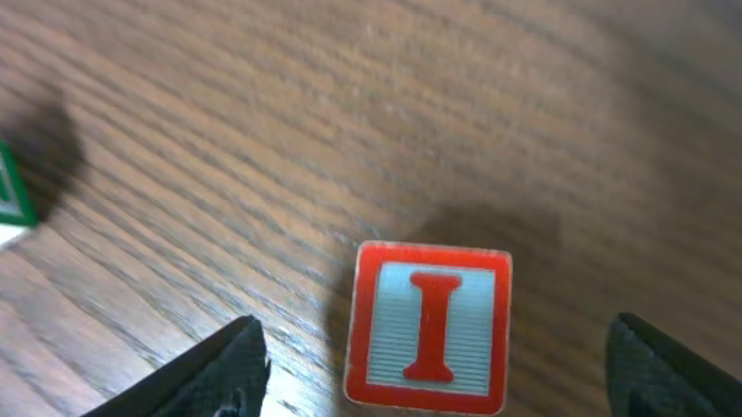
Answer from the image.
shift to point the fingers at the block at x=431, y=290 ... 0.1 cm to the right and 1.4 cm up
